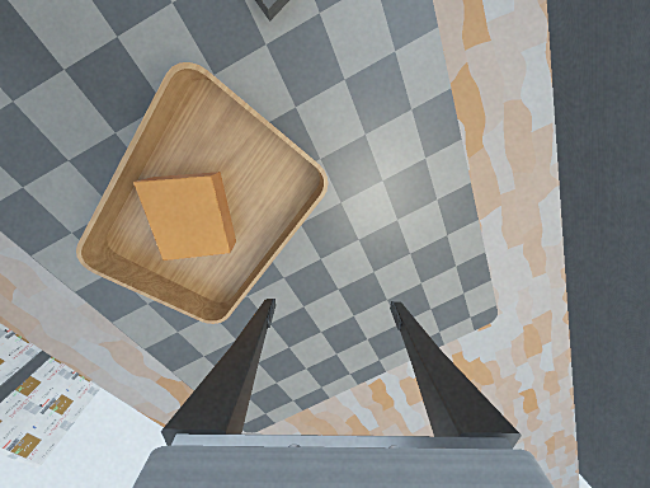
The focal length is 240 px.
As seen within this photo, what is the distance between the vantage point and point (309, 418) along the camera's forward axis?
0.404 m

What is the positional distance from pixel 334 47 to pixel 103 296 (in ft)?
1.146

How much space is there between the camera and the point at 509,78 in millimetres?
236

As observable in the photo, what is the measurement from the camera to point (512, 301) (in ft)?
1.178

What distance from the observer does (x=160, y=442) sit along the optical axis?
64.52 inches

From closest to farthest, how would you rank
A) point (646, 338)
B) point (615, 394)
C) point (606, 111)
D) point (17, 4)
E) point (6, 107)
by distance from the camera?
point (17, 4)
point (6, 107)
point (606, 111)
point (646, 338)
point (615, 394)

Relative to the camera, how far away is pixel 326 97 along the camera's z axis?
0.220 m

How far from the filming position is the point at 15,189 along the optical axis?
216mm

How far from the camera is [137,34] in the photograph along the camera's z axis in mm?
186

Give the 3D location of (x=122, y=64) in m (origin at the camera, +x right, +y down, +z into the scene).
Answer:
(-0.163, -0.145, 0.192)

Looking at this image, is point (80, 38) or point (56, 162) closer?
point (80, 38)

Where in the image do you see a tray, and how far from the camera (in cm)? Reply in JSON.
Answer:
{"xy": [252, 186], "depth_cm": 23.9}

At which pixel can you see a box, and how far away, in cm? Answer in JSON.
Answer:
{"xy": [188, 215], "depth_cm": 21.2}

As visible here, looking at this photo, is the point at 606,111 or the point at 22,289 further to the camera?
the point at 606,111

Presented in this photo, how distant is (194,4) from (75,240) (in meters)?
0.243

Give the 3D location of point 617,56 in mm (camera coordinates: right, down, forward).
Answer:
(365, -234, 298)

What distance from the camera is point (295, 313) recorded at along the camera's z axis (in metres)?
0.312

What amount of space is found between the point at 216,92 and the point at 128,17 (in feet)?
0.243

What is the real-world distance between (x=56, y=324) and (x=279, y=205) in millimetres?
294
